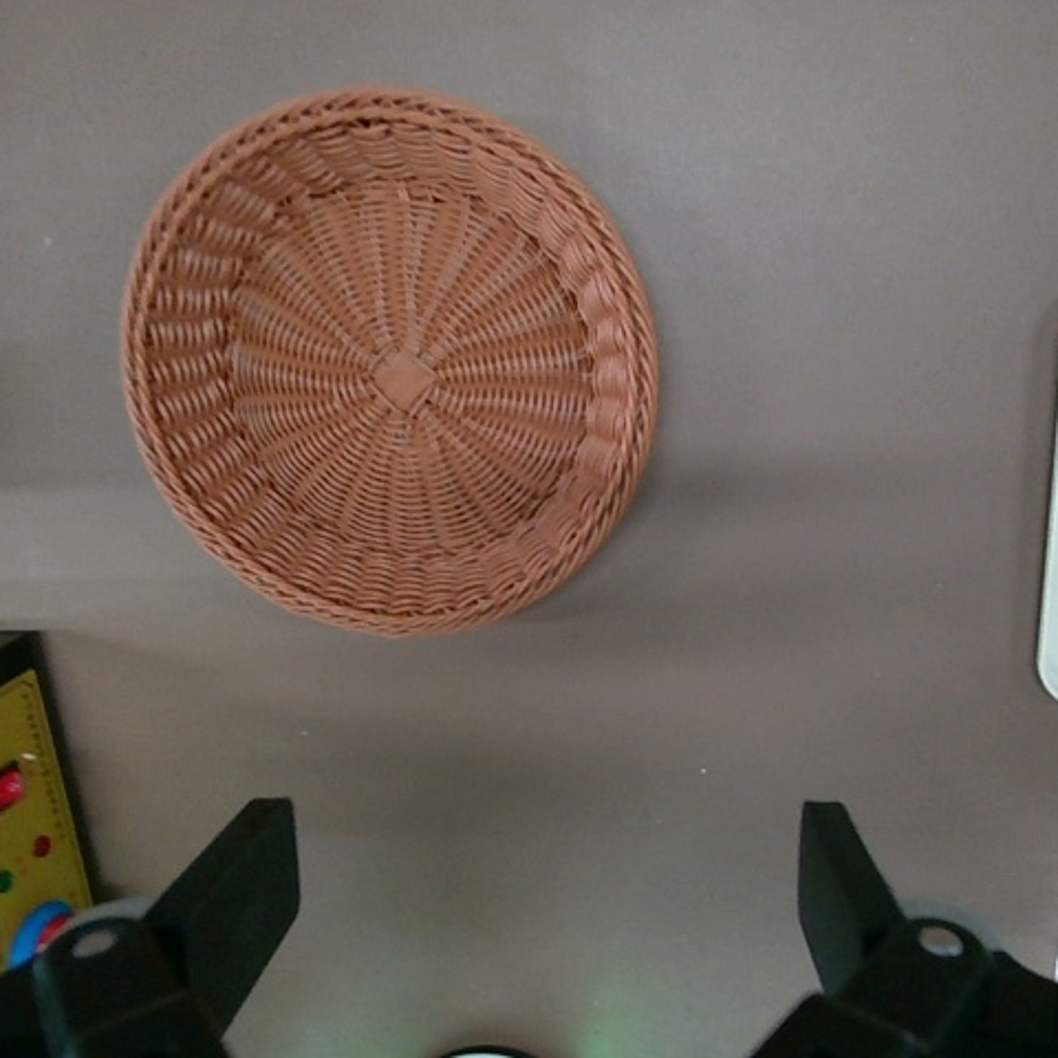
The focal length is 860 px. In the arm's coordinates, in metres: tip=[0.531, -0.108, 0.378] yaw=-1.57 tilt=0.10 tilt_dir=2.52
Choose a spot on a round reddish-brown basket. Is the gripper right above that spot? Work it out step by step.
Round reddish-brown basket: at (389, 342)
Spot straight below the gripper: (626, 493)
Error right in the picture ≈ -0.140 m
Error up in the picture ≈ 0.083 m
Picture right, in the arm's axes = (cos(yaw), sin(yaw)) = (cos(-1.57), sin(-1.57)) = (0.001, -1.000)
Picture up, in the arm's axes = (-sin(yaw), cos(yaw)) = (1.000, 0.001)
Move = error right * picture right + error up * picture up = -0.140 * (0.001, -1.000) + 0.083 * (1.000, 0.001) = (0.083, 0.140) m
Goal = tip + move = (0.531, -0.108) + (0.083, 0.140) = (0.614, 0.032) m
Distance to move = sqrt(0.083^2 + 0.140^2) = 0.163 m
Lined up (within 0.02 m)? 0.163 >= 0.02, so no
